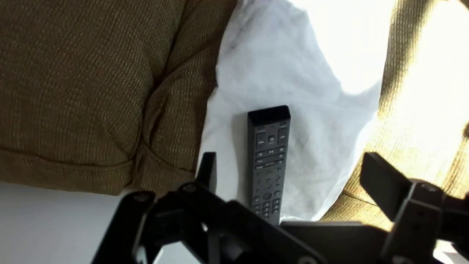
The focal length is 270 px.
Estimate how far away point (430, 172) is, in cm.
33.7
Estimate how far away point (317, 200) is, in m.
0.351
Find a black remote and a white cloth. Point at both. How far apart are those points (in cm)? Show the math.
Black remote: at (269, 119), depth: about 27.5 cm
White cloth: at (302, 58), depth: about 29.2 cm
Offset in the image plane: about 7.7 cm
Depth offset = 29.2 - 27.5 = 1.7 cm
Total distance = sqrt(offset in the image plane^2 + depth offset^2) = sqrt(7.7^2 + 1.7^2) = 7.9 cm
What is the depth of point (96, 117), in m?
0.292
